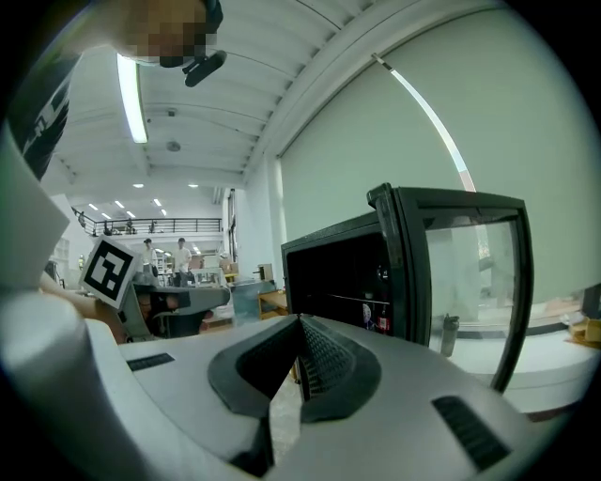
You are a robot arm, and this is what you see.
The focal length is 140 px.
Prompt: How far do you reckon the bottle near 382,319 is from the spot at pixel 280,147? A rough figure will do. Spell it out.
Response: two hundred thirty-one centimetres

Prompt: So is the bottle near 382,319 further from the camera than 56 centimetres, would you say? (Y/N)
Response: N

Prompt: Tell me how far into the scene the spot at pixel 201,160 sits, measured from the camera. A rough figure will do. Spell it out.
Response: two hundred three centimetres

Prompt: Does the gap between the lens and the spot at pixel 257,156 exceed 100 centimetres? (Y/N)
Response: Y

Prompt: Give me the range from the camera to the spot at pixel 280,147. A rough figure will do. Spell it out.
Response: one hundred eighty-five centimetres

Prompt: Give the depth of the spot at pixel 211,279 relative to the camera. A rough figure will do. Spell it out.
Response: two hundred forty-eight centimetres

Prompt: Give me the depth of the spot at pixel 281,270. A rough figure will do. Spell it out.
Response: one hundred seventy-six centimetres

